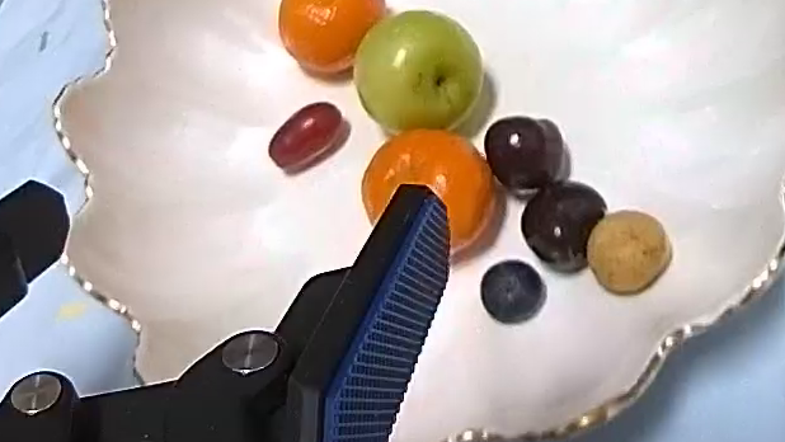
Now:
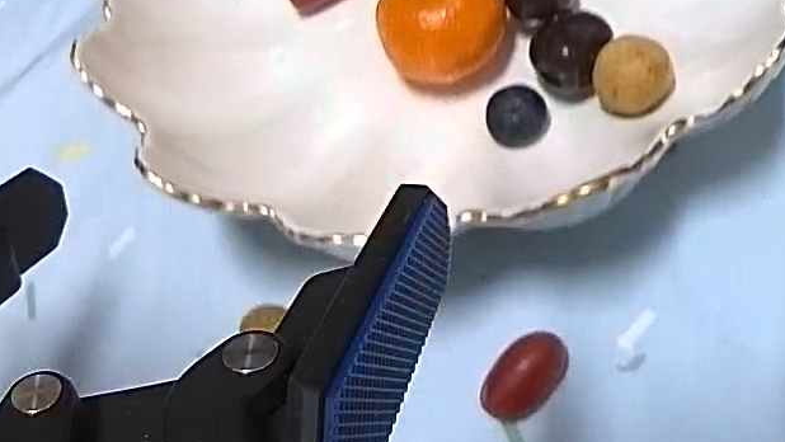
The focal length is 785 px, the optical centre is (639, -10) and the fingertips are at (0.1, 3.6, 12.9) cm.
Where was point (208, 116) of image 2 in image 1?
[197, 291]
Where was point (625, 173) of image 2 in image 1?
[626, 401]
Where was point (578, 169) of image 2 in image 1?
[576, 357]
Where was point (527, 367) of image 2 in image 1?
out of view
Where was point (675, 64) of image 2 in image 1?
[670, 240]
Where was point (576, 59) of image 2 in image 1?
[568, 237]
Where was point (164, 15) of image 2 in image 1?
[145, 183]
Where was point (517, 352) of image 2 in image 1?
out of view
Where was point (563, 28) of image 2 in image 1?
[554, 205]
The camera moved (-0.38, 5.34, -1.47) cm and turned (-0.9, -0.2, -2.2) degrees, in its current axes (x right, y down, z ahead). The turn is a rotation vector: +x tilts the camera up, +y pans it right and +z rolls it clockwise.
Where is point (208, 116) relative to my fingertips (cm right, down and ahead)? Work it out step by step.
Same point in image 1: (197, 291)
Lens distortion: too large to triangulate
Depth by eye ≈ 24.9 cm
Right of the camera ≈ -15.5 cm
Down from the camera ≈ 4.5 cm
From the fingertips = (right, down, depth) − fingertips = (-15.5, 4.5, 24.9) − (0.1, 3.6, 12.9) = (-15.6, 0.9, 12.0) cm
Between the fingers? no
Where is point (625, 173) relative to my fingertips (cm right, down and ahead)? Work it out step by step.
Same point in image 1: (626, 401)
Lens distortion: too large to triangulate
Depth by eye ≈ 19.0 cm
Right of the camera = (x − centre x) × depth ÷ focal length = (625 − 639) × 19.0 ÷ 785 = -0.3 cm
Down from the camera = (y − centre y) × depth ÷ focal length = (173 − (-10)) × 19.0 ÷ 785 = 4.4 cm
From the fingertips = (right, down, depth) − fingertips = (-0.3, 4.4, 19.0) − (0.1, 3.6, 12.9) = (-0.4, 0.8, 6.1) cm
Between the fingers? no
